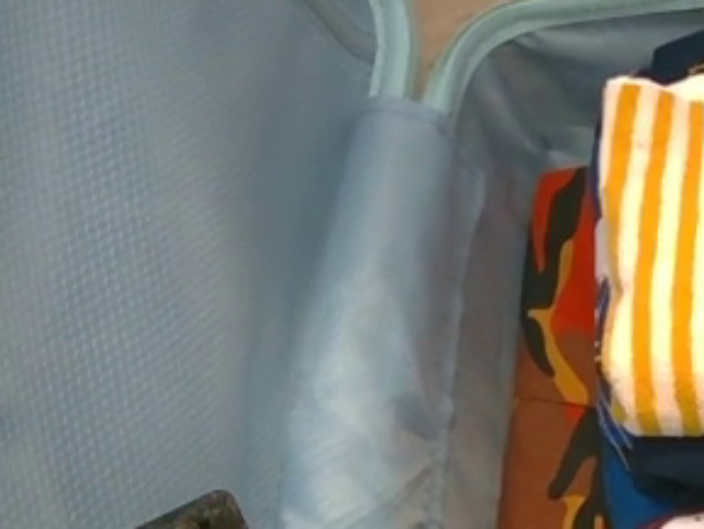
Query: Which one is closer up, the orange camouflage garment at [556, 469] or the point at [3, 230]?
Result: point at [3, 230]
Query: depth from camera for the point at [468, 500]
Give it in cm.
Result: 48.0
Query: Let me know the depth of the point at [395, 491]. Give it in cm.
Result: 43.8
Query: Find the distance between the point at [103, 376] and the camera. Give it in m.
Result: 0.368
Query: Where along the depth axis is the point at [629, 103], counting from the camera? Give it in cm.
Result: 44.9
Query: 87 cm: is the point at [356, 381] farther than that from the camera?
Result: Nope.
